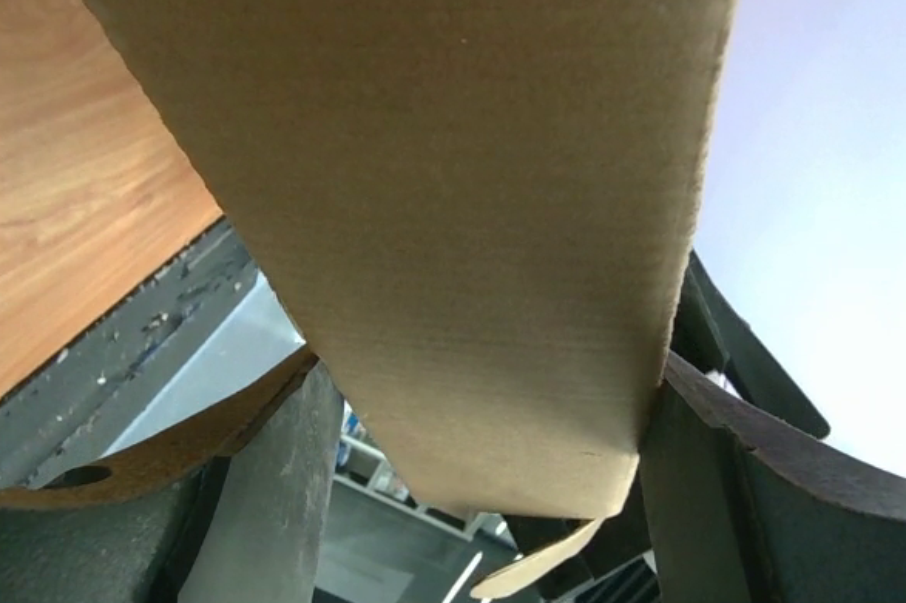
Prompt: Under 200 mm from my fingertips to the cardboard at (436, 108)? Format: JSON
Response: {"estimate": true}

